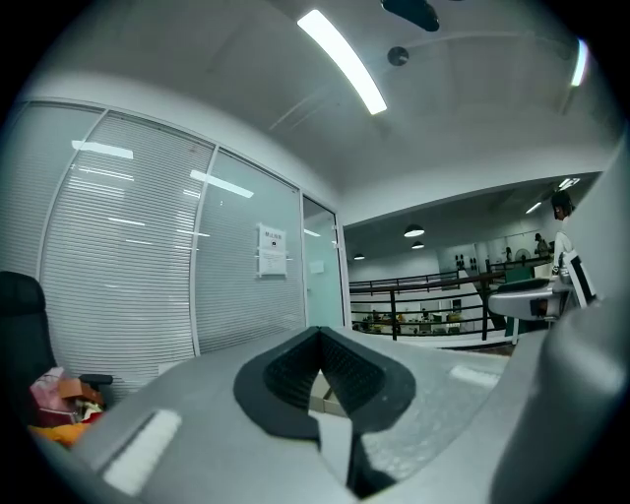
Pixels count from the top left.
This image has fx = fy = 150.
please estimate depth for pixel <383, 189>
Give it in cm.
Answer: about 220.7 cm
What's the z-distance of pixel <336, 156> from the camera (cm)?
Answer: about 248.6 cm
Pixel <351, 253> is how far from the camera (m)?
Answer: about 5.555 m
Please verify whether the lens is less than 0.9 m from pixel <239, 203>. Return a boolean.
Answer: false
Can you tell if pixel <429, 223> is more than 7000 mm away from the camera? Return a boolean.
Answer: false
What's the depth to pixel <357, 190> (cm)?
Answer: about 248.5 cm
